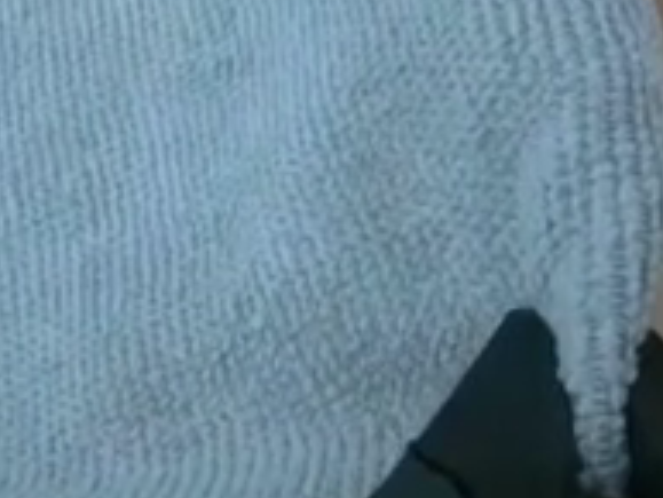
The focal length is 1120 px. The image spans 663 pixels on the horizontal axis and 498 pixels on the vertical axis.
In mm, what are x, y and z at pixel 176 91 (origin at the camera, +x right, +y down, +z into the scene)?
(-21, -23, 161)

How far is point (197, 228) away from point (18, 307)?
0.088 ft

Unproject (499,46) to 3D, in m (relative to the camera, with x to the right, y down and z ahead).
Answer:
(0.020, -0.024, 0.130)

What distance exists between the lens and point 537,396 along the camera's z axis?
8.4 cm

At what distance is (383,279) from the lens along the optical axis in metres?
0.136

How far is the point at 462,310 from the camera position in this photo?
130mm

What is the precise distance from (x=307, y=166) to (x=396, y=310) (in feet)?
0.078

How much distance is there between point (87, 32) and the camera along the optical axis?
0.562 feet

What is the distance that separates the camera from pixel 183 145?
0.516ft

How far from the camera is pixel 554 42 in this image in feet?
0.403

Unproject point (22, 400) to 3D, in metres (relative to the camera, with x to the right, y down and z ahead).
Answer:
(-0.039, 0.019, 0.151)

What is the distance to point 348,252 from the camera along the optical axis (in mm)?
139

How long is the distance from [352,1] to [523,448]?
0.089 metres

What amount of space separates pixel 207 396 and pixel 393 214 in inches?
1.28

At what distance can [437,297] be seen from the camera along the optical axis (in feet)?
0.431

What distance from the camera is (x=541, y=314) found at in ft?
0.340

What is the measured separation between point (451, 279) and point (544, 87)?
25mm
